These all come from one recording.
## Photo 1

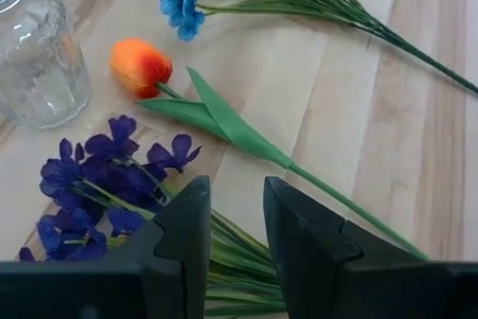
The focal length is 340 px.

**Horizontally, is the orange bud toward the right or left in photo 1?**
left

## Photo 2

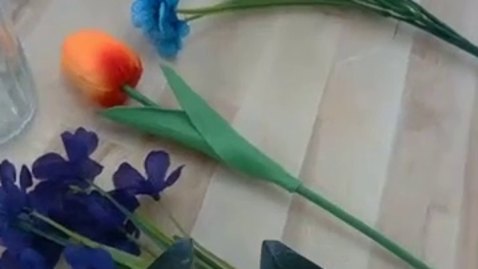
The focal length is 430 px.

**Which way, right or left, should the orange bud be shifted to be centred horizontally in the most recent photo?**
right

